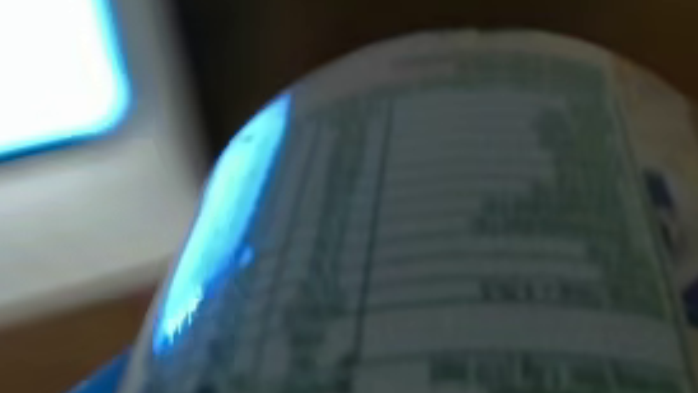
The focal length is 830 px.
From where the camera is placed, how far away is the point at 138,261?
0.679 ft

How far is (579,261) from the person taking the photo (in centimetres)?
6.3

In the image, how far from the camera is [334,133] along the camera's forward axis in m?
0.082

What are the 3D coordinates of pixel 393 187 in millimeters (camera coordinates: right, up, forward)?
(4, 1, 72)

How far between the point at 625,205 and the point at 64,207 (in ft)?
0.487

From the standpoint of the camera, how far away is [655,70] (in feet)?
0.879

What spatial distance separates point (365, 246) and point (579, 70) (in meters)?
0.032

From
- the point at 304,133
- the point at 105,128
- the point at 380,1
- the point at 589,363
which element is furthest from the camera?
the point at 380,1

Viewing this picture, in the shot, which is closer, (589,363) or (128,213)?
(589,363)

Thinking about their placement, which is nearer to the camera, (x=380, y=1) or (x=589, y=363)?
(x=589, y=363)

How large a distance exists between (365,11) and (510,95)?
196 millimetres

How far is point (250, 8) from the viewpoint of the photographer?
268 mm

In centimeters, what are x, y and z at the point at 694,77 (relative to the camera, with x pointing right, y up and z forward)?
(11.8, 4.0, 26.7)

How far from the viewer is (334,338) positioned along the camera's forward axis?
0.062m

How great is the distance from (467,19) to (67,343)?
0.503ft

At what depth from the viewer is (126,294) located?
0.250 m

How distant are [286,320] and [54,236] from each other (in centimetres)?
14.1

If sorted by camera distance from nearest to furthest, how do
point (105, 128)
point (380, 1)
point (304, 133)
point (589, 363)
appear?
point (589, 363)
point (304, 133)
point (105, 128)
point (380, 1)

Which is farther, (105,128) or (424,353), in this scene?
(105,128)

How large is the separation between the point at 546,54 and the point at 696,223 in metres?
0.025

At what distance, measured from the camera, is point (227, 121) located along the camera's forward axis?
0.260 meters

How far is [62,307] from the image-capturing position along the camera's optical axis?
24.9 cm

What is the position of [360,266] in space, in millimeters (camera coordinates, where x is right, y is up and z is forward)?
(1, -5, 67)
